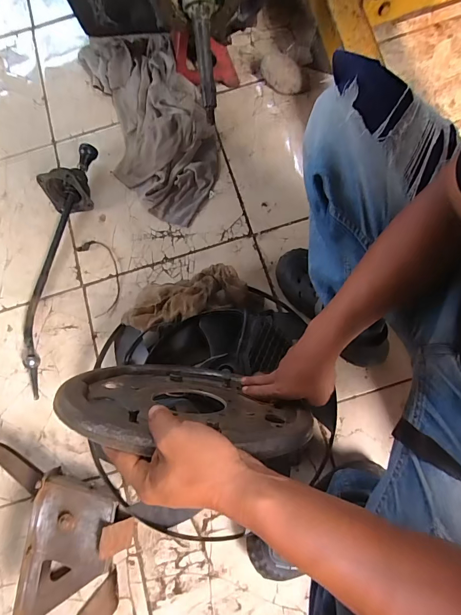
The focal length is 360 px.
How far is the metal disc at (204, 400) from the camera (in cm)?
44.8
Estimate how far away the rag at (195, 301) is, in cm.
73.8
